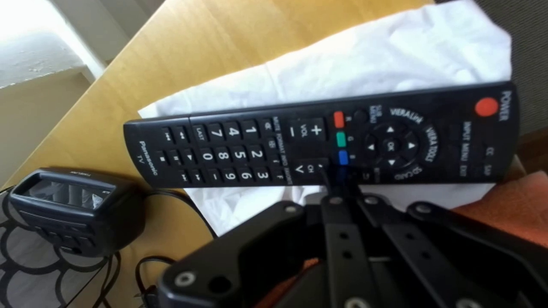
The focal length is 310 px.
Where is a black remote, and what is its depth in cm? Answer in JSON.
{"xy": [317, 145], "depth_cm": 16.9}
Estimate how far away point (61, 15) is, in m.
0.531
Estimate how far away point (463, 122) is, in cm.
14.3
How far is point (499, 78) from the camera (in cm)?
13.7
